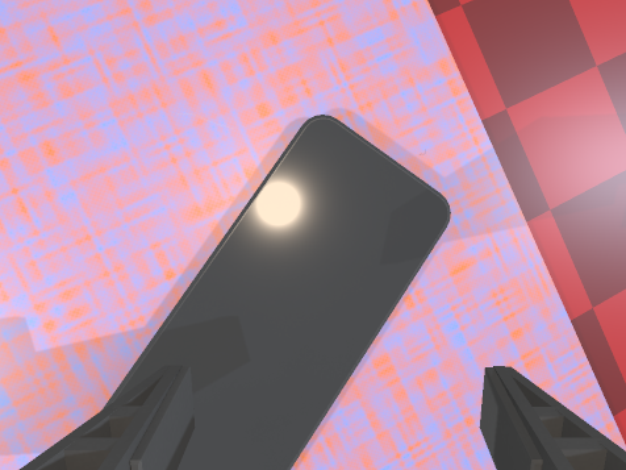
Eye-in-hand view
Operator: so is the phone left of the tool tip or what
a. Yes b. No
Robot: a
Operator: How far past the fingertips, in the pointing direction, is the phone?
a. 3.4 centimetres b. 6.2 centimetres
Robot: b
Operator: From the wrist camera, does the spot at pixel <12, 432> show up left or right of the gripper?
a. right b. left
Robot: b
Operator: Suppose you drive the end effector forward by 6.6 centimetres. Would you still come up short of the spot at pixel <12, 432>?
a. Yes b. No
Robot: b
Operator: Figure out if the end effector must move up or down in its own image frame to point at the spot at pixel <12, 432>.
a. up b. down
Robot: b
